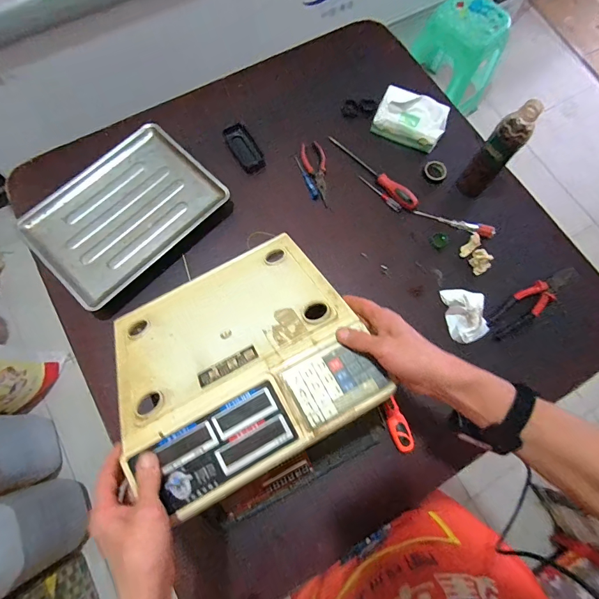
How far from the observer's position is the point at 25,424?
1.19m

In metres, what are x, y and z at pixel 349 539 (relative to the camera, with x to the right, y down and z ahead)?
(0.083, 0.398, 0.600)

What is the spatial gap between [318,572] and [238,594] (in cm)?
12.7

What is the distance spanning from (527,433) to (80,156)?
97.1cm

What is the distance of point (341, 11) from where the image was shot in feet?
4.15

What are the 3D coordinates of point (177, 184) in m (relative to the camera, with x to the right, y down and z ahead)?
(-0.248, -0.232, 0.732)

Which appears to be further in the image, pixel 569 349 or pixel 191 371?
pixel 569 349

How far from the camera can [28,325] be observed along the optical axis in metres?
1.54

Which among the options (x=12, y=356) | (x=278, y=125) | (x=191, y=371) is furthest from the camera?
(x=12, y=356)

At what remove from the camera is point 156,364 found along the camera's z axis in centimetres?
49.3

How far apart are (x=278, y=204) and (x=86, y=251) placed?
0.38 meters

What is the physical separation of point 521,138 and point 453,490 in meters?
1.20

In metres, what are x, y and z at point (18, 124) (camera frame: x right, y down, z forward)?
(-0.829, -0.514, 1.064)

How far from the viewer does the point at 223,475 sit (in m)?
0.41

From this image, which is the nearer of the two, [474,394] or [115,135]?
[474,394]

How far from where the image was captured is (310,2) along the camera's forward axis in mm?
1223

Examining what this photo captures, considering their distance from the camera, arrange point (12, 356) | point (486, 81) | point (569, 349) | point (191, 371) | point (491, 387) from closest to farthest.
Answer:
1. point (491, 387)
2. point (191, 371)
3. point (569, 349)
4. point (12, 356)
5. point (486, 81)

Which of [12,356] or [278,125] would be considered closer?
[278,125]

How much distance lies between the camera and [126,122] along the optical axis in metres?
0.82

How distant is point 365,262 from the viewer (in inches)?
28.77

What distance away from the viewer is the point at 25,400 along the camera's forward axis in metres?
1.23

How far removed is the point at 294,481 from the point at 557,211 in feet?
6.04

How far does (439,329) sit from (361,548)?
1.286ft
